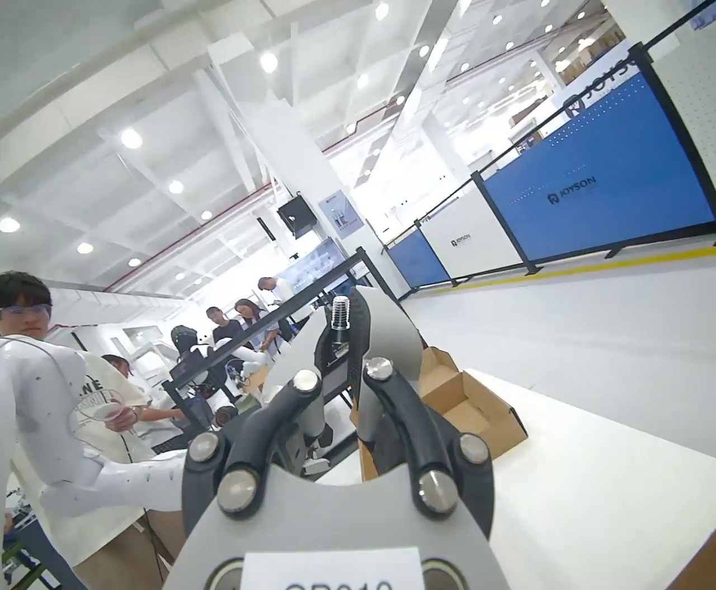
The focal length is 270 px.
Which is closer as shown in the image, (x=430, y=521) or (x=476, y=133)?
(x=430, y=521)

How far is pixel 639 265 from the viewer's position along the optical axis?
1.366 meters

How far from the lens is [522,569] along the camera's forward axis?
0.980 feet

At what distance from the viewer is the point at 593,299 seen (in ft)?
4.566

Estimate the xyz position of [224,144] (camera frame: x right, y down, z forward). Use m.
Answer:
(-1.562, -1.682, 3.069)

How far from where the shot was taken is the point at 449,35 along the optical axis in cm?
276.8

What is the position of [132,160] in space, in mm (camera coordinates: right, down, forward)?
(-2175, -1245, 2463)

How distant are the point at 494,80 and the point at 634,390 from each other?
487.5 cm

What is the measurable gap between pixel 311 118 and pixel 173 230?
254.0cm

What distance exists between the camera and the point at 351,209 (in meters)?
3.336

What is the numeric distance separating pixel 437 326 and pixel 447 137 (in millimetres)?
3086

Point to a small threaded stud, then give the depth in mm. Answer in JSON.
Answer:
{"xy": [340, 311], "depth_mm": 126}

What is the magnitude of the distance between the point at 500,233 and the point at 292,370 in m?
2.526

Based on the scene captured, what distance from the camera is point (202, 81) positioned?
221.1 cm

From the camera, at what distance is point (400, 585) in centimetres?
4.2

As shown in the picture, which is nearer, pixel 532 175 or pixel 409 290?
pixel 532 175

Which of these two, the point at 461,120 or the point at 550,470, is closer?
the point at 550,470

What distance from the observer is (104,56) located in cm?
154.5
